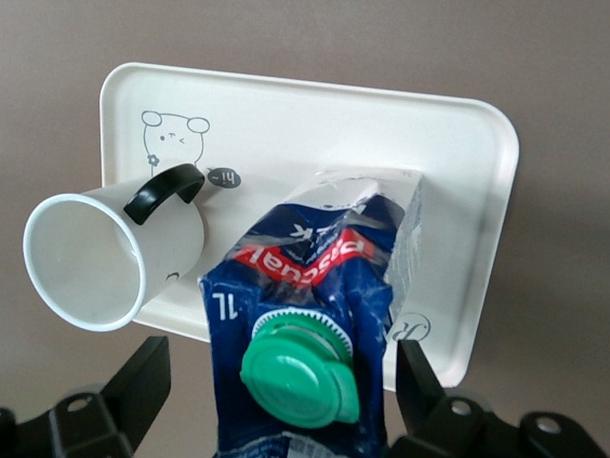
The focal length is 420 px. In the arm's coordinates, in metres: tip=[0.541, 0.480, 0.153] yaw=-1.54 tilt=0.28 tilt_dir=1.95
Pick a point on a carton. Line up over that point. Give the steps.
Carton: at (313, 264)
Spot straight below the gripper: (286, 352)
Error right in the image ≈ 0.013 m
Error up in the image ≈ 0.040 m
Image right, in the arm's axes = (cos(yaw), sin(yaw)) = (cos(-1.54), sin(-1.54)) = (0.031, -1.000)
Image up, in the arm's axes = (-sin(yaw), cos(yaw)) = (1.000, 0.031)
Move = error right × image right + error up × image up = 0.013 × (0.031, -1.000) + 0.040 × (1.000, 0.031) = (0.040, -0.012) m
New position = tip + move = (0.541, 0.480) + (0.040, -0.012) = (0.581, 0.468) m
Length of the move = √(0.040² + (-0.012)²) = 0.042 m
Lined up before the move (within 0.02 m)? 0.042 ≥ 0.02, so no
